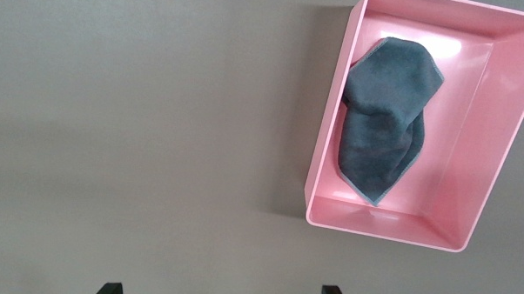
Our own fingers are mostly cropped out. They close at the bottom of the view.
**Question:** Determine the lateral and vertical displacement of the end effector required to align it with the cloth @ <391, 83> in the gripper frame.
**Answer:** right: 8.9 in / up: 5.8 in

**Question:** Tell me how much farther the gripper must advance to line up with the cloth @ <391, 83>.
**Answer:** 13.8 in

